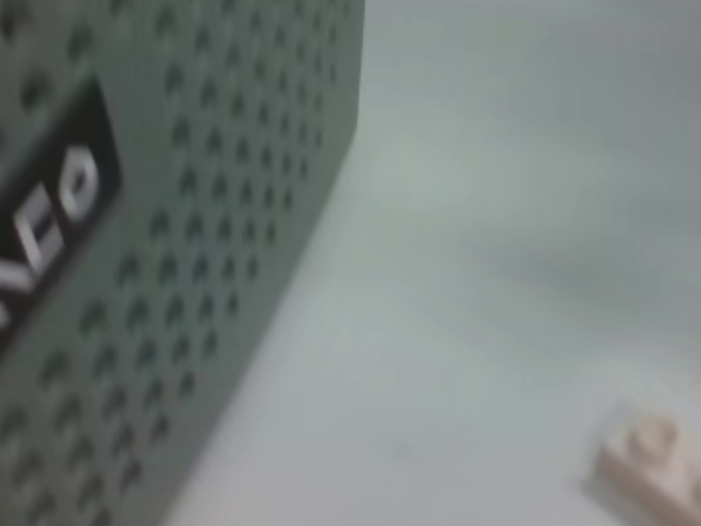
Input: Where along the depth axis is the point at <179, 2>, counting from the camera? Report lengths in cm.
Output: Estimated at 17.0 centimeters.
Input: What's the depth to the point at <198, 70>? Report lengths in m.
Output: 0.184 meters from the camera.
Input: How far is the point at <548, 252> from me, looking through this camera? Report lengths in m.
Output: Depth: 0.292 meters.
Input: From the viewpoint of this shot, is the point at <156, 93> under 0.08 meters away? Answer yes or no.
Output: no
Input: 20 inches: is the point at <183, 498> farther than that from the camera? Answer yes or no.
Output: no
